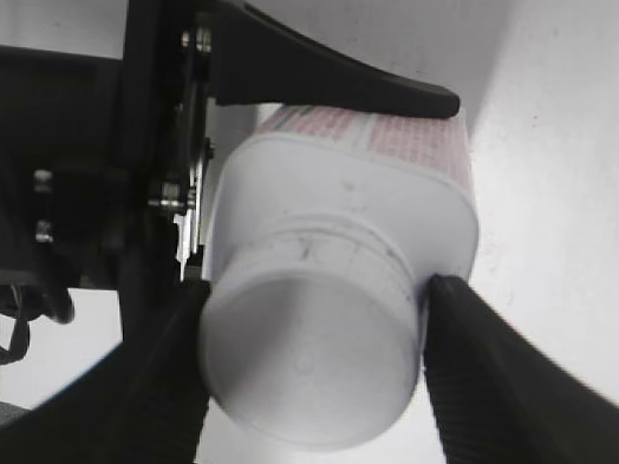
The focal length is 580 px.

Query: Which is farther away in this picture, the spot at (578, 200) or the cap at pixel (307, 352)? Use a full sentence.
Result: Of the spot at (578, 200) and the cap at pixel (307, 352), the more remote from the camera is the spot at (578, 200).
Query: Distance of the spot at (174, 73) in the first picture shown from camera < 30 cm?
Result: yes
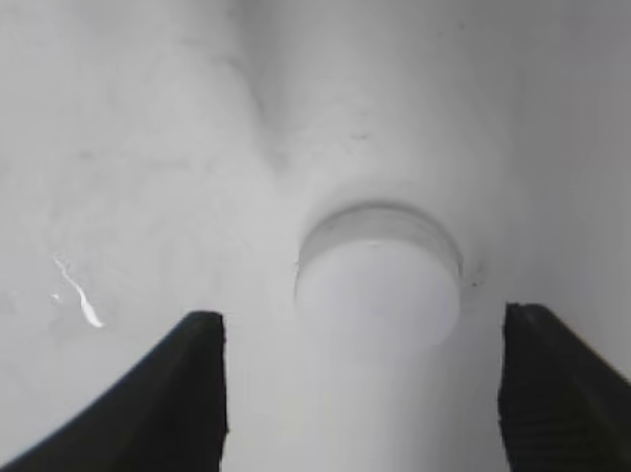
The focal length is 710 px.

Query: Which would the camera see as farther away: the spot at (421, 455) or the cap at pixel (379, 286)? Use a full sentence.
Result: As for the spot at (421, 455) and the cap at pixel (379, 286), the farther away is the spot at (421, 455).
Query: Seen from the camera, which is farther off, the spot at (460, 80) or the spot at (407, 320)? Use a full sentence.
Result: Seen from the camera, of the spot at (460, 80) and the spot at (407, 320) the further one is the spot at (407, 320).
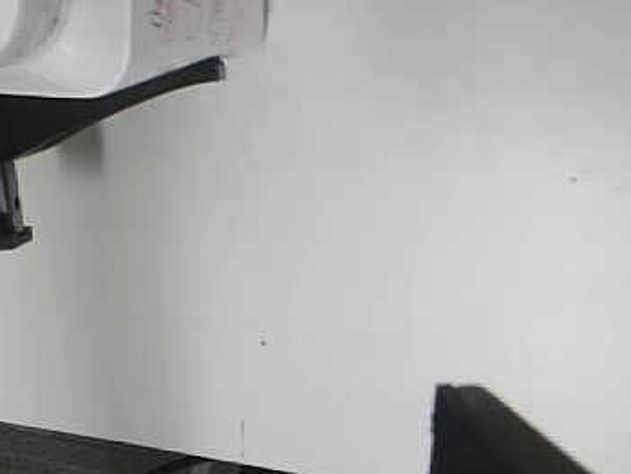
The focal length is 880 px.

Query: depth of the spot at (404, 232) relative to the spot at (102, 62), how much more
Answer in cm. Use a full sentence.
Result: With the spot at (102, 62) set to zero depth, the spot at (404, 232) sits at 9.4 cm.
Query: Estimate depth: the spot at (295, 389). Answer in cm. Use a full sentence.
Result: The estimated depth of the spot at (295, 389) from the camera is 33.2 cm.
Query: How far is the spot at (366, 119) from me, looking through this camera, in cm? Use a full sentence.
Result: Judging by eye, the spot at (366, 119) is 29.5 cm from the camera.
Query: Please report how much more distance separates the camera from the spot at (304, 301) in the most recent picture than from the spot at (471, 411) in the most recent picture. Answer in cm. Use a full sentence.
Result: Seen from the camera, the spot at (304, 301) in the most recent picture lies further off than the spot at (471, 411) in the most recent picture by about 21.0 cm.
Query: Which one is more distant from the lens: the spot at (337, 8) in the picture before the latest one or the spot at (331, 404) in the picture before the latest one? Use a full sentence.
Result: Out of the spot at (337, 8) in the picture before the latest one and the spot at (331, 404) in the picture before the latest one, the one further from the camera is the spot at (331, 404) in the picture before the latest one.
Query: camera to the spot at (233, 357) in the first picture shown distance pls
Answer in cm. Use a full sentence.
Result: The z-distance from the camera to the spot at (233, 357) in the first picture shown is 9.9 cm.
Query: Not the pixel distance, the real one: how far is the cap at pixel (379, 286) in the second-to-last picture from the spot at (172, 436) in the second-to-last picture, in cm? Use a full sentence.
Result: The distance separating the cap at pixel (379, 286) in the second-to-last picture and the spot at (172, 436) in the second-to-last picture is roughly 7.5 cm.
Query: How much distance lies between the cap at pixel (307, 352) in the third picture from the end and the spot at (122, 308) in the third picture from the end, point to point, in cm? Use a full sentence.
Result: The direct distance between the cap at pixel (307, 352) in the third picture from the end and the spot at (122, 308) in the third picture from the end works out to 8.4 cm.
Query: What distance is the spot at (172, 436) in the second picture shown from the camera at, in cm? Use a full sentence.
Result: The distance from the camera to the spot at (172, 436) in the second picture shown comes out to 9.5 cm.
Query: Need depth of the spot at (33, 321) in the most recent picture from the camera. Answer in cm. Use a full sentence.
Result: The estimated depth of the spot at (33, 321) in the most recent picture from the camera is 36.4 cm.
